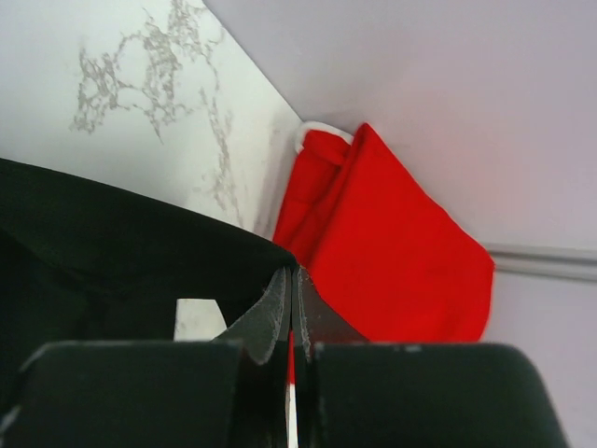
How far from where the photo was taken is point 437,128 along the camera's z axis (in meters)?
0.31

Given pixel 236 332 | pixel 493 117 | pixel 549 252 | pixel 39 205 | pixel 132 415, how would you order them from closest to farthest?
1. pixel 132 415
2. pixel 236 332
3. pixel 39 205
4. pixel 493 117
5. pixel 549 252

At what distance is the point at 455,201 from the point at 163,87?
12.21 inches

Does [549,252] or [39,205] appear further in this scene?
[549,252]

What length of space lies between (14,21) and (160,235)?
0.14 metres

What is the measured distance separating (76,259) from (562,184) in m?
0.38

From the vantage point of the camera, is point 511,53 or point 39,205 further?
point 511,53

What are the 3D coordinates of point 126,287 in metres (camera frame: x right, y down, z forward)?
(-0.114, 0.042, 0.242)

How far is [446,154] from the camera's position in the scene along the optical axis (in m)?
0.33

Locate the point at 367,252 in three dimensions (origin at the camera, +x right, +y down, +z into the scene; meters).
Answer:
(0.060, 0.023, 0.309)

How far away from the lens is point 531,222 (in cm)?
38.2

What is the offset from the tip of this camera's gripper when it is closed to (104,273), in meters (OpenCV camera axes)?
(-0.121, 0.011, 0.083)

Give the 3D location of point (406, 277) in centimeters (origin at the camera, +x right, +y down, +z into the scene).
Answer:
(10.2, 4.9, 34.1)

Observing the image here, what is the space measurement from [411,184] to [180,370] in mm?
332

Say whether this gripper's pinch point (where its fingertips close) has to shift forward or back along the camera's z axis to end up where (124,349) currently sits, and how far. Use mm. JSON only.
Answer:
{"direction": "back", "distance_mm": 115}

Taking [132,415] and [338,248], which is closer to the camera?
[132,415]

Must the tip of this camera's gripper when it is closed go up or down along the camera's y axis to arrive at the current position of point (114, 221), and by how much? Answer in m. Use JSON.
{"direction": "up", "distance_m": 0.023}

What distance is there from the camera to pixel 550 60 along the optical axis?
22.1 centimetres

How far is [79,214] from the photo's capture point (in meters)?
0.22

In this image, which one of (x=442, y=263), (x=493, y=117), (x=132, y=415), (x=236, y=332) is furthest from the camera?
(x=442, y=263)

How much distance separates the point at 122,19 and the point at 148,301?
0.18 metres

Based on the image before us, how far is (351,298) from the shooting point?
30.0cm

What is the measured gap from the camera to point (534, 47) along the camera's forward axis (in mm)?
216

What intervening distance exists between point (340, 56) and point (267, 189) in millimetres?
125

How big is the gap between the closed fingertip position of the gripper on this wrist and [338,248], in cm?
14.5

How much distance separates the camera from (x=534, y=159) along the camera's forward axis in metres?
0.30

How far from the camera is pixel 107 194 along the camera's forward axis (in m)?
0.22
